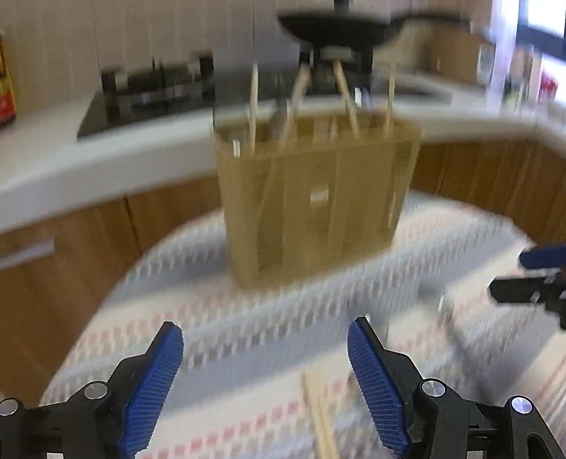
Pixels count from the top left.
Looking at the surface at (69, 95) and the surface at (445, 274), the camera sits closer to the surface at (445, 274).
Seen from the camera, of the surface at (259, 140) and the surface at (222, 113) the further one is the surface at (222, 113).
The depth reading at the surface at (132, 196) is 35.4 cm.
